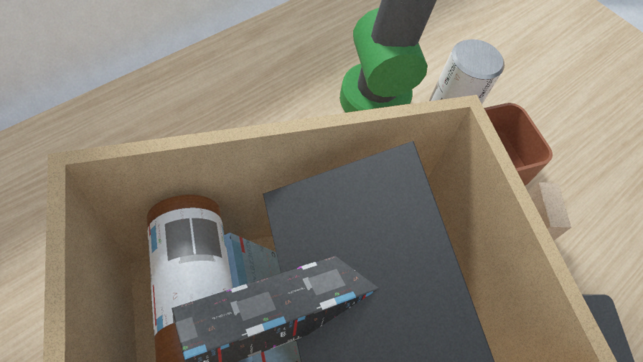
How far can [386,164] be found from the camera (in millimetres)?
401

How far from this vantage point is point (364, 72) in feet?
2.051

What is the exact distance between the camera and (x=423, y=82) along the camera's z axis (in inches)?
29.88

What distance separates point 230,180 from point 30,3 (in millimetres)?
364

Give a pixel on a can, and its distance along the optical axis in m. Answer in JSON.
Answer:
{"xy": [469, 71], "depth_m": 0.629}

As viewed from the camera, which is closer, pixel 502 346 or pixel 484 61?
pixel 502 346

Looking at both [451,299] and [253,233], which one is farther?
[253,233]

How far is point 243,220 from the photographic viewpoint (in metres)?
0.536

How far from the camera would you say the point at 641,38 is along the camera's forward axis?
87.6cm

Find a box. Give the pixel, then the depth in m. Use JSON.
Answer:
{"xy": [268, 311], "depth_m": 0.349}

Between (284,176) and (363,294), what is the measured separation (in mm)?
156

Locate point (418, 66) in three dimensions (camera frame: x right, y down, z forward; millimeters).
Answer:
(125, -147, 608)

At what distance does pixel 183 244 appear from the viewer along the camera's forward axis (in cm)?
41.0

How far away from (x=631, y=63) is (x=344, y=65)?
0.516m

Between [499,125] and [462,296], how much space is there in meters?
0.429

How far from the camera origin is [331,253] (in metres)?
0.391

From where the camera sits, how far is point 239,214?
1.705ft

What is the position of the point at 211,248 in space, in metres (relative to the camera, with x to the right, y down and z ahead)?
(-0.097, 0.060, 0.418)

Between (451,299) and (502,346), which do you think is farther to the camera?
(502,346)
